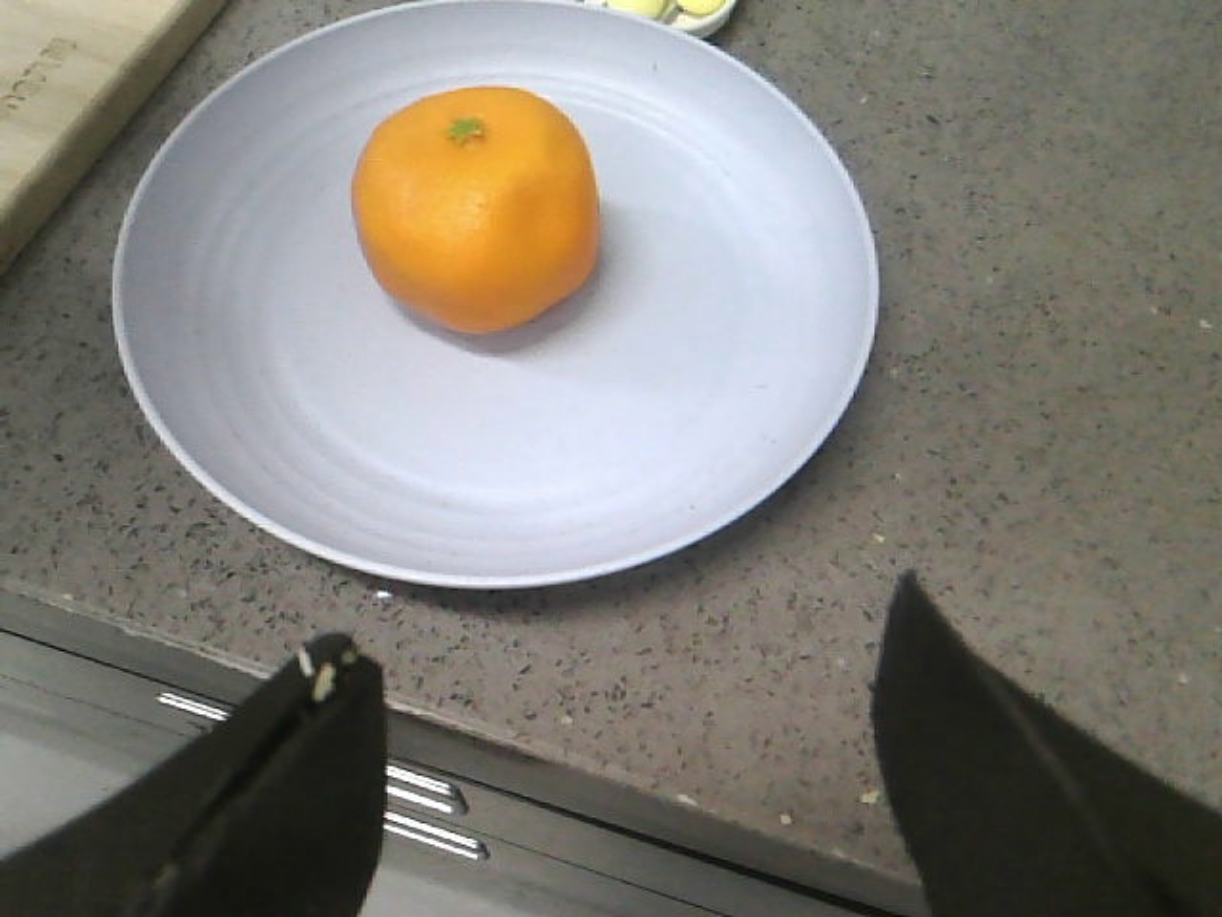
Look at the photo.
Looking through the camera, the orange is about 26.1 cm away.
The true width of the orange is 7.1 cm.
The plate at (579, 444) has a depth from the camera of 28.6 cm.
Measured in 3D, the distance from the plate at (579, 444) to the orange at (472, 182) is 8.2 cm.
